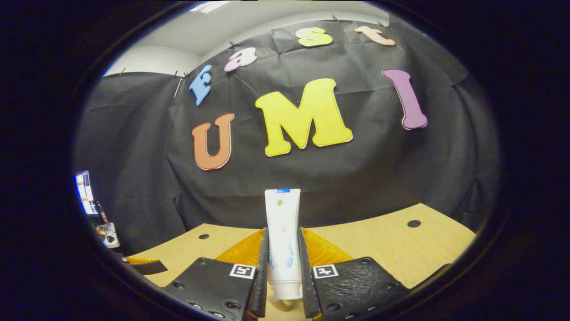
Tell me how far into the scene the surface at <209, 72> sits, measured from the camera.
(1) 43.8 cm (2) 74.5 cm
2
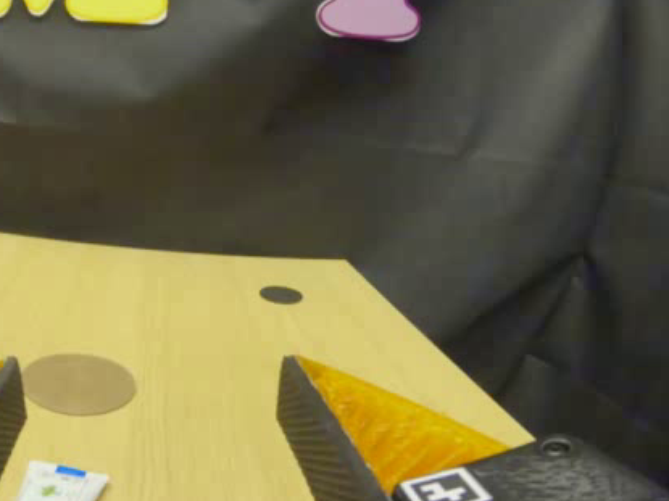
Tell me how far into the scene the surface at <54, 329> sits, measured from the camera.
(1) 42.5 cm (2) 89.7 cm
1
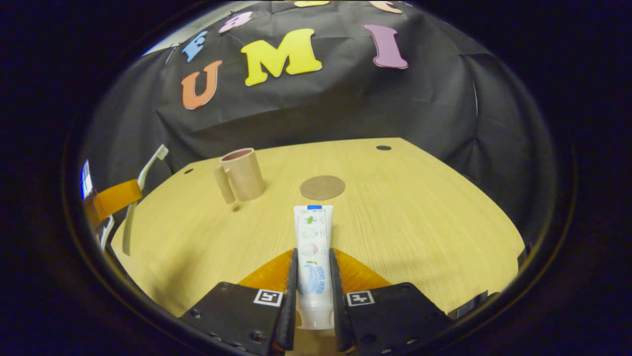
Tell me how far into the scene the surface at <451, 202> sits, measured from the camera.
(1) 20.6 cm (2) 14.5 cm
1
